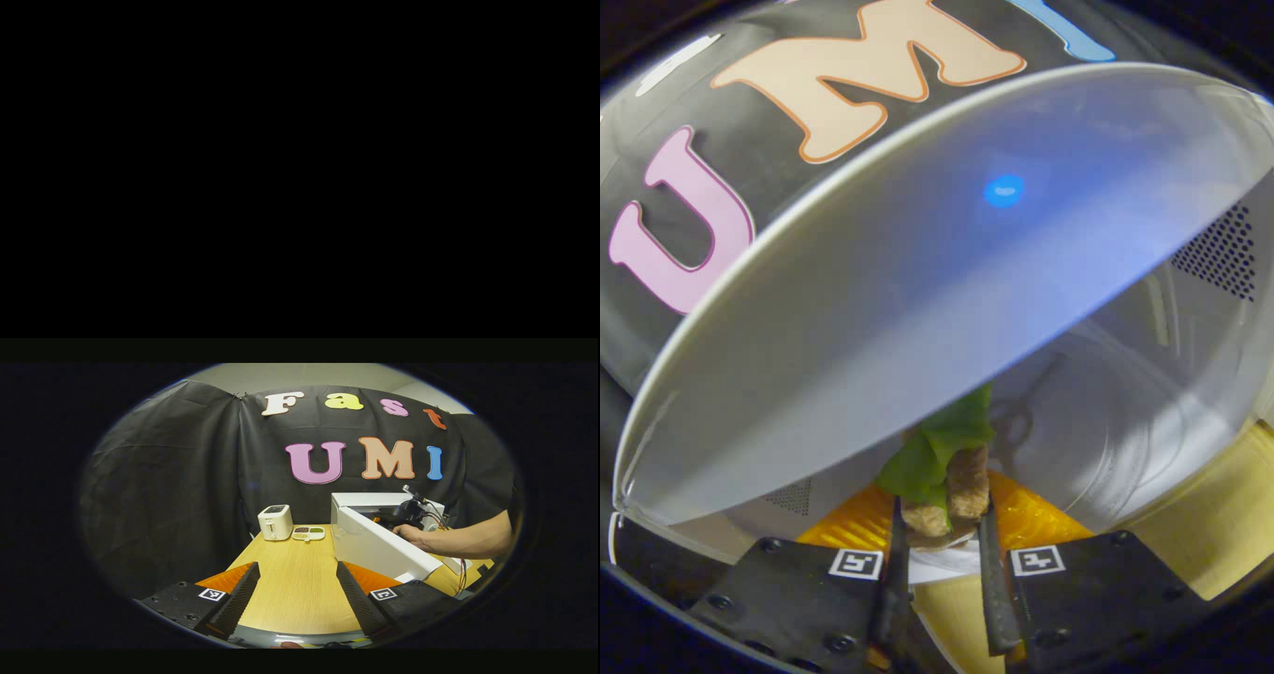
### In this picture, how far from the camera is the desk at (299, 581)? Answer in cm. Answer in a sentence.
The desk at (299, 581) sits 42.0 cm from the camera.

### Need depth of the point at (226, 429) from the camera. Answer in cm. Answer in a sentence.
The point at (226, 429) is at a depth of 62.9 cm.

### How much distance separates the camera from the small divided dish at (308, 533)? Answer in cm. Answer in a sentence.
The distance between the camera and the small divided dish at (308, 533) comes out to 74.7 cm.

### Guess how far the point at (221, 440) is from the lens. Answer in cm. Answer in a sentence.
Looking through the camera, the point at (221, 440) is about 62.2 cm away.

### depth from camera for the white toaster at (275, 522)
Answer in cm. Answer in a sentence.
Relative to the camera, the white toaster at (275, 522) sits at a depth of 65.0 cm.

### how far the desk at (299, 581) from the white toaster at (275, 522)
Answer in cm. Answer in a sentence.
From the desk at (299, 581) to the white toaster at (275, 522) it is 31.5 cm.

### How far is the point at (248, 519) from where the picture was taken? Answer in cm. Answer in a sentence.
From the lens, the point at (248, 519) is about 89.2 cm away.

